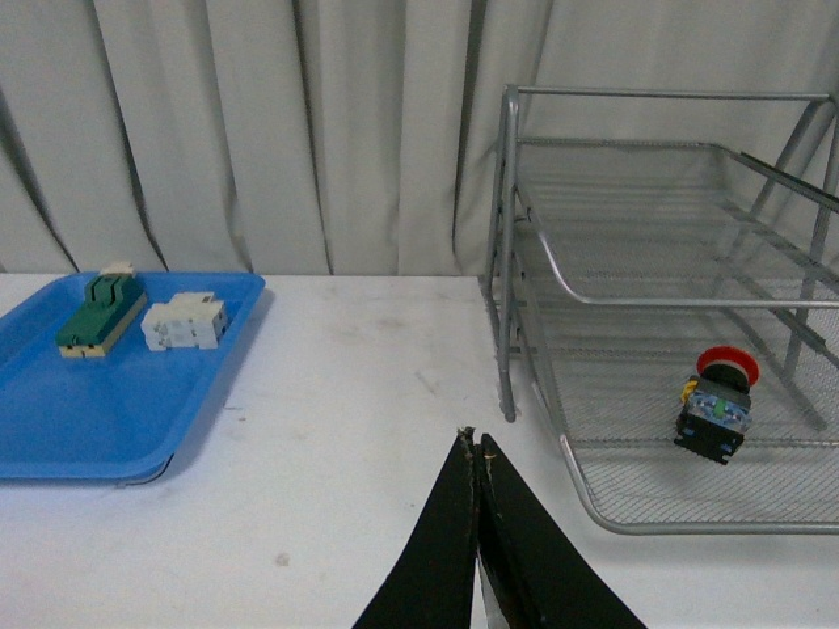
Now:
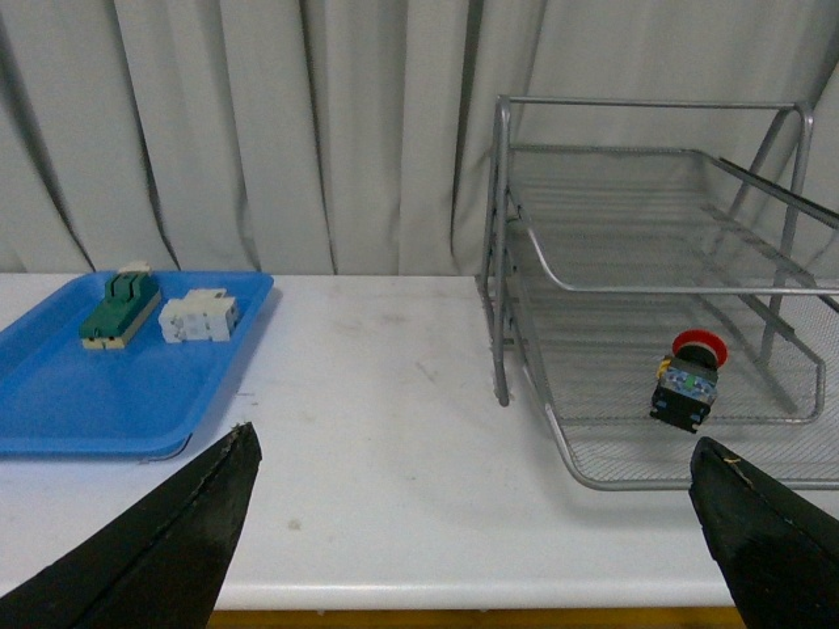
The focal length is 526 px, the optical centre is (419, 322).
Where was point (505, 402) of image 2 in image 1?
[511, 418]
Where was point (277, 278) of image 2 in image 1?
[269, 279]
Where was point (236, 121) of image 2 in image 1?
[224, 113]
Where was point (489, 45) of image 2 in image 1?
[495, 30]
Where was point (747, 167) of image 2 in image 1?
[773, 162]
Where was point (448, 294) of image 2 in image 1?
[450, 296]
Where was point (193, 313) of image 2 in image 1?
[178, 319]
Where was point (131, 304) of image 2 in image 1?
[113, 309]
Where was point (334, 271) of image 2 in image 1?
[330, 272]
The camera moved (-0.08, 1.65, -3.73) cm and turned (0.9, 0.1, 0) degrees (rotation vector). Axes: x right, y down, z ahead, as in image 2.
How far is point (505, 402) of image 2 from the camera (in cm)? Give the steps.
Match in image 1: (511, 418)
Lens distortion: small
Without the rotation = (511, 418) rotated by (-0.9, -0.1, 0) degrees = (510, 427)
Shift in y = 427 - 402 = 25 px
Pixels from centre = 427 - 322 = 105 px
Depth = (focal length × move down - pixels from centre × move ahead) / shift = (526 × 1.65 - 105 × (-3.73)) / 25 = (867.9 - (-391.65)) / 25 = 1259.55 / 25 = 50.4 cm
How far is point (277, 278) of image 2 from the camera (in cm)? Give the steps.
Match in image 1: (269, 279)
Lens distortion: small
Without the rotation = (269, 279) rotated by (-0.9, -0.1, 0) degrees = (268, 287)
Shift in x = 268 - 277 = -9 px, too small to triangulate
Estimated depth ≈ 75.1 cm
